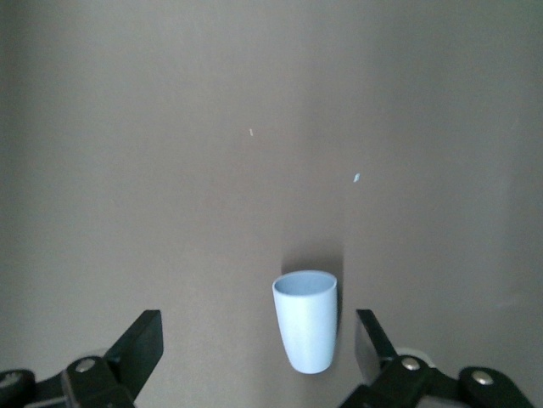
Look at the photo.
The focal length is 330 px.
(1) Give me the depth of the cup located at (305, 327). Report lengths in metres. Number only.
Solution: 0.390
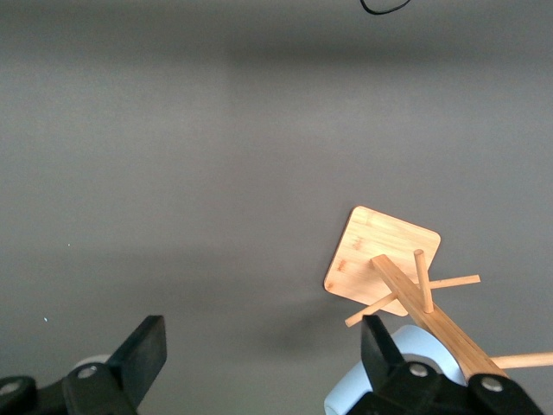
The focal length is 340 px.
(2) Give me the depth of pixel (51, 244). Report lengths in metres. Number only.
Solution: 0.589
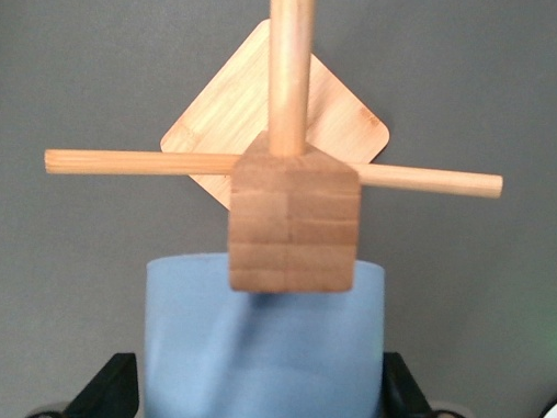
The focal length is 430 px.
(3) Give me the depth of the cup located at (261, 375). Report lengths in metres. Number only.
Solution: 0.111
